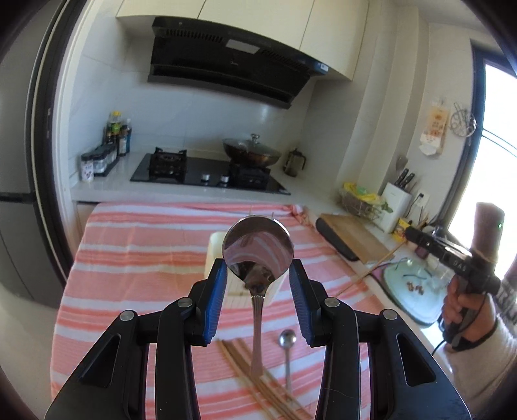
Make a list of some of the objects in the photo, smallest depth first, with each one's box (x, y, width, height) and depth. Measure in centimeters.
small metal spoon: [279, 329, 18, 64]; 35.1 cm
white knife block: [204, 232, 85, 77]; 38.4 cm
black range hood: [148, 17, 181, 92]; 70.9 cm
wooden cutting board: [320, 214, 69, 50]; 76.7 cm
black gas stove: [130, 148, 160, 47]; 82.3 cm
white knife block: [373, 183, 39, 51]; 84.2 cm
wire fruit basket: [340, 189, 42, 32]; 95.1 cm
metal kettle: [283, 148, 23, 29]; 130.2 cm

